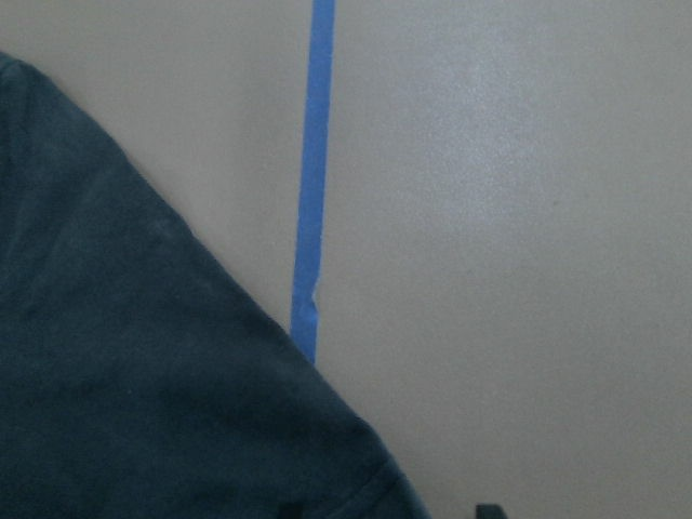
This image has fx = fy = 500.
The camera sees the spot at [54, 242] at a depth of 20 centimeters.
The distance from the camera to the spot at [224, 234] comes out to 19 centimeters.
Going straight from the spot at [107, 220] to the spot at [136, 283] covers 3 centimeters.
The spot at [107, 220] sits 20 centimeters from the camera.
